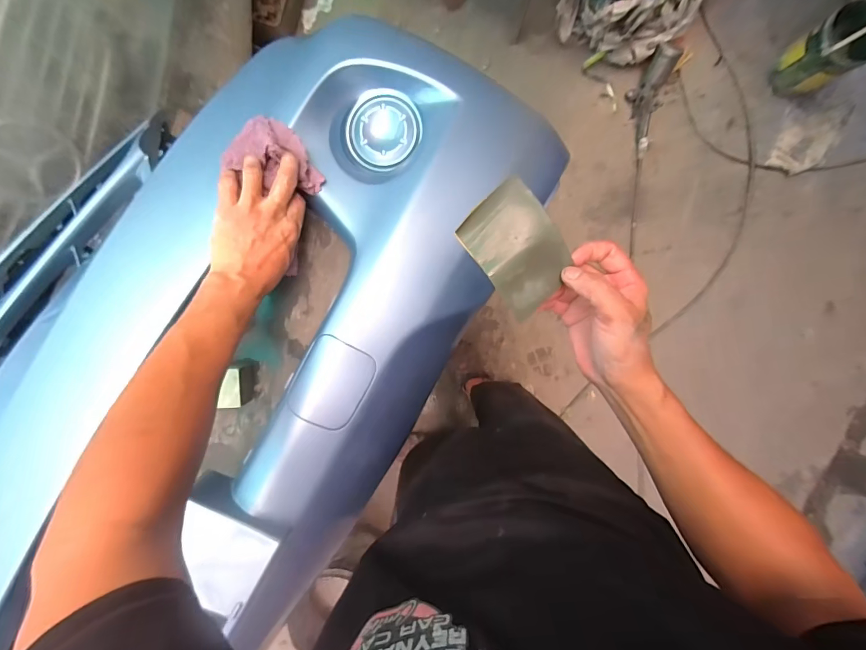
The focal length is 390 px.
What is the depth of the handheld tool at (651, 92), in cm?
118.8
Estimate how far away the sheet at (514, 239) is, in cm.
32.8
